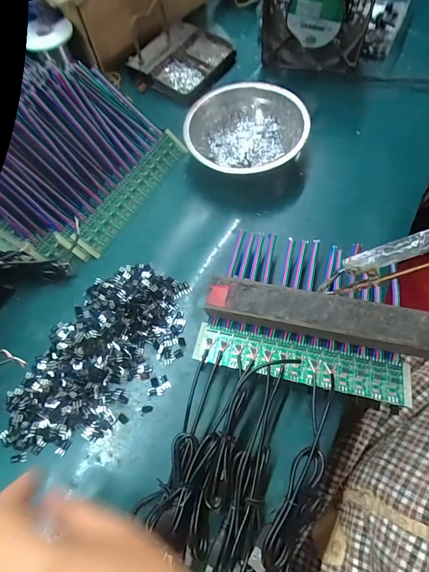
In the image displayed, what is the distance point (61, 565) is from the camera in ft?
0.47

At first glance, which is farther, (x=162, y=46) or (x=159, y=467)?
(x=162, y=46)

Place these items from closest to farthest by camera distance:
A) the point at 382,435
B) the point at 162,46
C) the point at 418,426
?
the point at 418,426 < the point at 382,435 < the point at 162,46

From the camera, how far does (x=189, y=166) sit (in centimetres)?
38.8

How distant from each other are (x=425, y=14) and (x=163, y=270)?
49.5 cm

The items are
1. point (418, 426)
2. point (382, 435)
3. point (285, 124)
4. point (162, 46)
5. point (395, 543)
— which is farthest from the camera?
point (162, 46)

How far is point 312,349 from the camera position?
0.892 ft

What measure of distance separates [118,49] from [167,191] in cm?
20.6

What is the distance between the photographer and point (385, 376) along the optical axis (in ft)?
0.85

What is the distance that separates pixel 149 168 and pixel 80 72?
113 millimetres

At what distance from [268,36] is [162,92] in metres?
0.15

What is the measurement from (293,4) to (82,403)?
1.488 feet

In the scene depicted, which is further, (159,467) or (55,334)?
(55,334)

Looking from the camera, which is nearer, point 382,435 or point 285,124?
point 382,435

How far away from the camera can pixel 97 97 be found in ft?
1.13

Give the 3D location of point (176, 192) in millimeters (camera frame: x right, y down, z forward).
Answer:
(-41, -102, 373)

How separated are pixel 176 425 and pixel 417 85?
455 mm

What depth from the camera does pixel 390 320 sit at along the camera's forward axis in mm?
257

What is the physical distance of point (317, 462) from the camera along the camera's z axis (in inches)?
8.58

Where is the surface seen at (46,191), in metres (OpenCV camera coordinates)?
(-0.153, -0.086, 0.312)

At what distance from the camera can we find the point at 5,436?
272 mm

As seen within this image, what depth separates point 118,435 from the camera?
0.27 metres

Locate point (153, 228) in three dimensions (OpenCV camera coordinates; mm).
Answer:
(-63, -59, 349)
